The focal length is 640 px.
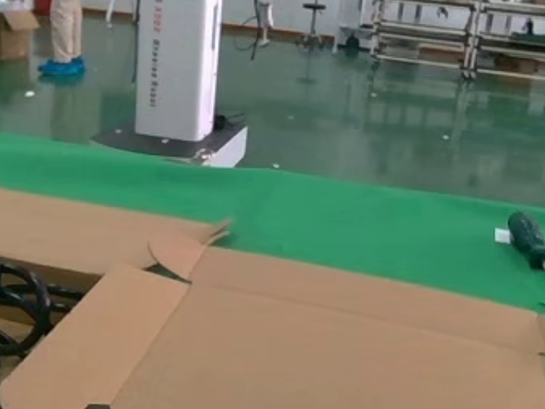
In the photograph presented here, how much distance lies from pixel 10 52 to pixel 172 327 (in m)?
5.41

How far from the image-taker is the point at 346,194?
30.26 inches

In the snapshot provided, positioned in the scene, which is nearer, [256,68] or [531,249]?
[531,249]

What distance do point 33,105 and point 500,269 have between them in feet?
12.71

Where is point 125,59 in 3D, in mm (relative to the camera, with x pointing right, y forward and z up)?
(-1319, 5631, 1308)

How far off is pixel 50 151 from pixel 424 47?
6.12 meters

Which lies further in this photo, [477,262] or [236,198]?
[236,198]

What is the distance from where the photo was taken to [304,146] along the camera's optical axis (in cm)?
364.7

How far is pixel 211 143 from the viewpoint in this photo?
8.525 feet

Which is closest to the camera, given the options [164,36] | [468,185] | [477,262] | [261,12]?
[477,262]

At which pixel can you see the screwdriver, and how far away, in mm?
(536, 249), 632 mm

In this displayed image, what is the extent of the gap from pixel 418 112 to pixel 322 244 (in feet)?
13.59

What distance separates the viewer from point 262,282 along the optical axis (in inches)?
17.45

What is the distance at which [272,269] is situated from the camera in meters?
0.46

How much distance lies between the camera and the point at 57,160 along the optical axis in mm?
798

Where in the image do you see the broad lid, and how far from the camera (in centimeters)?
(330, 349), 38.4 centimeters

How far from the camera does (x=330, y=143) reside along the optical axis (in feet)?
12.33

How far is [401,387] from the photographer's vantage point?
36.1 cm

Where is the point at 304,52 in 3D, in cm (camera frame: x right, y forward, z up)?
(32.8, 635.1, 154.7)
